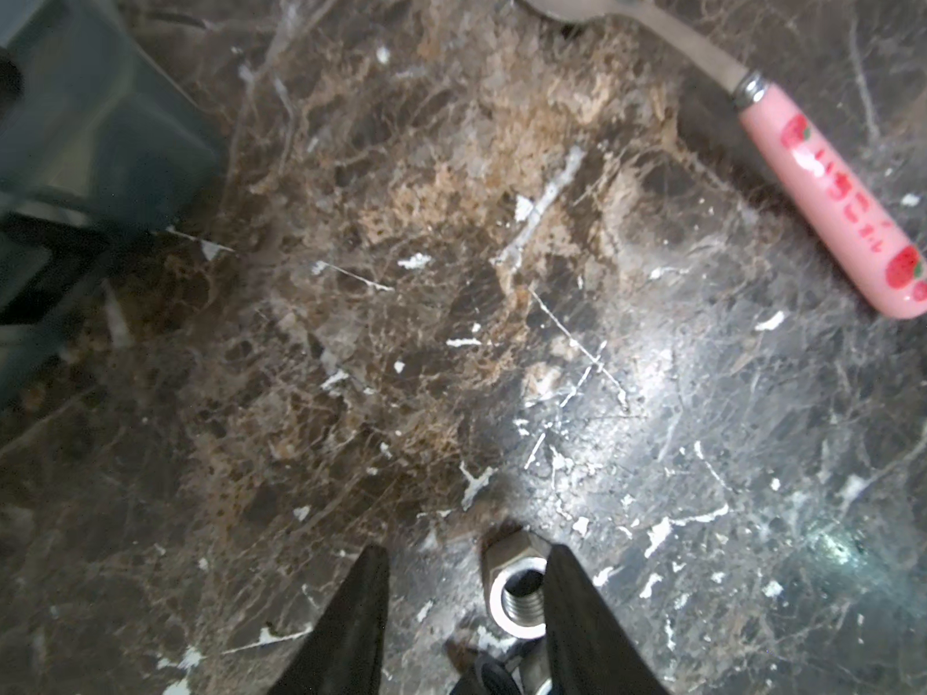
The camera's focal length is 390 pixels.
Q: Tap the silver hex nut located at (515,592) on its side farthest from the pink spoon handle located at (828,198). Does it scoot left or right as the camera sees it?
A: right
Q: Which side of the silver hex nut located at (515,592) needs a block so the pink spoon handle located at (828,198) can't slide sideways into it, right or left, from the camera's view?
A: right
